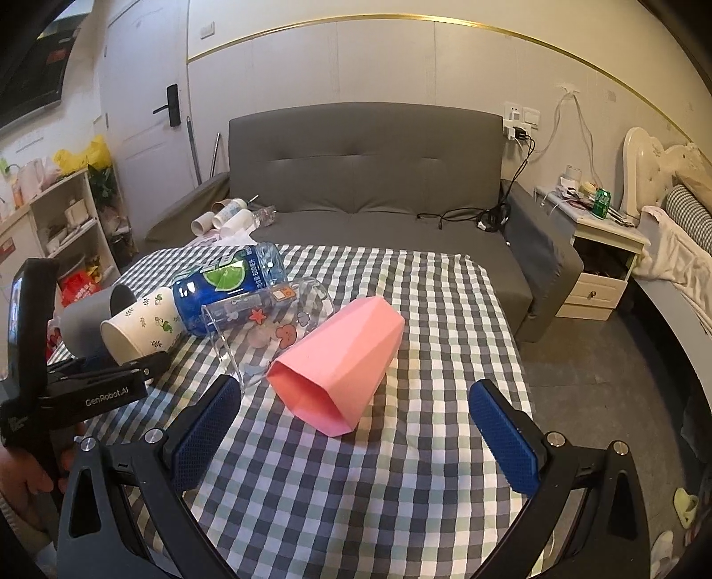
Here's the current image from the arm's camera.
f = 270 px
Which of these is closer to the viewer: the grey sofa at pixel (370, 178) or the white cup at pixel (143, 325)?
The white cup
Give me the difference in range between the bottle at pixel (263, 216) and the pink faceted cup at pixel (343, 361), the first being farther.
80.6 cm
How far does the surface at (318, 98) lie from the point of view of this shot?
92.5 cm
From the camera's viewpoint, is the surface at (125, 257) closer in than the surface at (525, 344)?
No
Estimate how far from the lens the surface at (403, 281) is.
31.1 cm
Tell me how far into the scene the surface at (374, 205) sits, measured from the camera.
103.4 cm
